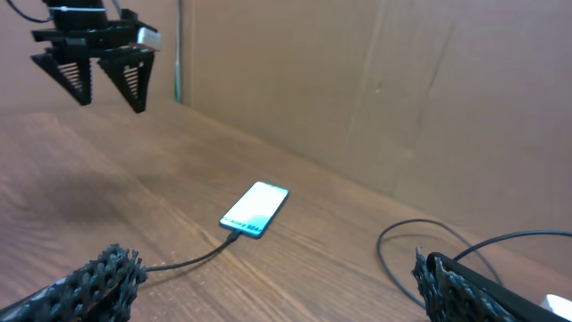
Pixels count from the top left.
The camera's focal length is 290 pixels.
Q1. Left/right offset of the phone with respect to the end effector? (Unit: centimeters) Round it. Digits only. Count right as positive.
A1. -6

